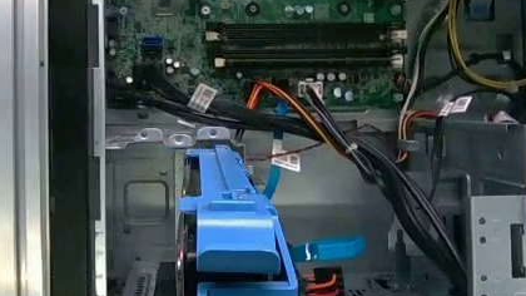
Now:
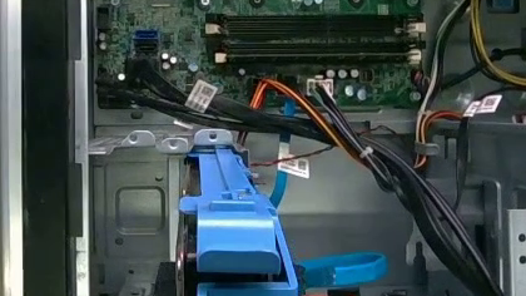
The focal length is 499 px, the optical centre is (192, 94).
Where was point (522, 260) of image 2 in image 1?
[482, 240]
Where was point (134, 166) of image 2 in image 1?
[141, 161]
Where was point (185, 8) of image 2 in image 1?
[188, 16]
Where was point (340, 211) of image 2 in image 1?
[330, 203]
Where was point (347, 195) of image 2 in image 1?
[334, 187]
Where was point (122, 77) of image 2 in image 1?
[129, 80]
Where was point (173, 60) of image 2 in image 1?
[176, 65]
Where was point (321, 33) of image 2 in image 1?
[311, 39]
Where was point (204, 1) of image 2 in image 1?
[205, 11]
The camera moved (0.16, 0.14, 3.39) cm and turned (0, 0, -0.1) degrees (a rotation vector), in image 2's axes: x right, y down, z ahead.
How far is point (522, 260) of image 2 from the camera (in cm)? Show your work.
Same point in image 1: (482, 240)
Lens distortion: too large to triangulate
Depth ≈ 22.5 cm
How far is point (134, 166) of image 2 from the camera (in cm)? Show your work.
Same point in image 1: (141, 161)
Lens distortion: small
With the camera's turn undone = (141, 161) rotated by (0, 0, 0.1) degrees = (141, 161)
Parallax in x = 141 - 134 = 7 px, too small to triangulate
Depth ≈ 38.0 cm
